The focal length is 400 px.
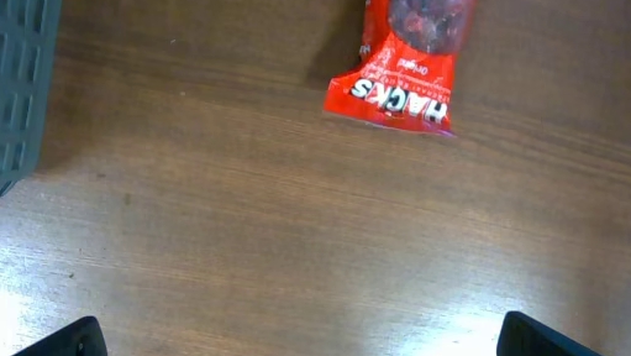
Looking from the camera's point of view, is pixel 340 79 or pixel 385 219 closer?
pixel 340 79

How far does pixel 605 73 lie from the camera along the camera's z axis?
0.394m

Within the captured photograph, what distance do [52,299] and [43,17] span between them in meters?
0.250

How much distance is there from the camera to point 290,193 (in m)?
0.377

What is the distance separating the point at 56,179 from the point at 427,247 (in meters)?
0.355

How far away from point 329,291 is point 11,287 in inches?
11.83

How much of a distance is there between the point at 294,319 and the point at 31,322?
251 mm

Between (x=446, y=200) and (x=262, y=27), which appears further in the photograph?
(x=446, y=200)

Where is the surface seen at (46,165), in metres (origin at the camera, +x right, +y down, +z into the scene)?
(-0.244, -0.012, 0.356)

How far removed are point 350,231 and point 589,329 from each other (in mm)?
278

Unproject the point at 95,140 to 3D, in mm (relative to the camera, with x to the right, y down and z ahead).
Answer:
(-199, -34, 358)

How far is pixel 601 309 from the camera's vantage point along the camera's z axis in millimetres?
416

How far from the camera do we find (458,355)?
16.02 inches

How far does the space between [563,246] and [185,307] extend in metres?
0.381

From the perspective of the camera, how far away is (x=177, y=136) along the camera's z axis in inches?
14.32

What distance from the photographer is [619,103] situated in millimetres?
397

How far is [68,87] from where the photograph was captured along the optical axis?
35.1 cm

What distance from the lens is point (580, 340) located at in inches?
16.42

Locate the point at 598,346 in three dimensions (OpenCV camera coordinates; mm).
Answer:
(299, 178, 420)

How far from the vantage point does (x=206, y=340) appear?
1.256ft
